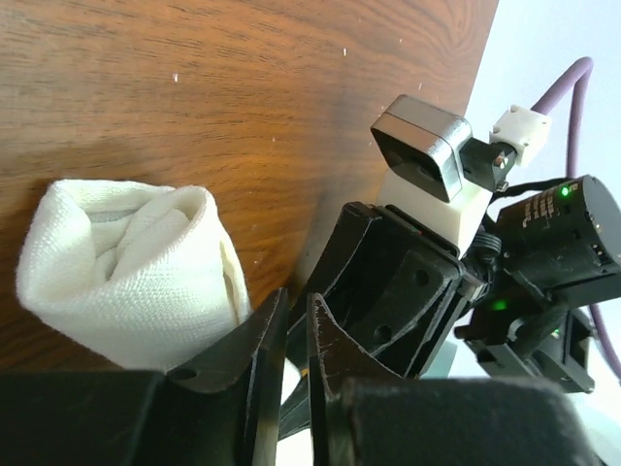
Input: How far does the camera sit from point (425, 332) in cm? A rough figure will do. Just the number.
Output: 18
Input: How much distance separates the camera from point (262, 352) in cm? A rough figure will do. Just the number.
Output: 9
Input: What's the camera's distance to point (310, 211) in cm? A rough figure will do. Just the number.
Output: 22
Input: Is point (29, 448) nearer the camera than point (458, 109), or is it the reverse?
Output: point (29, 448)
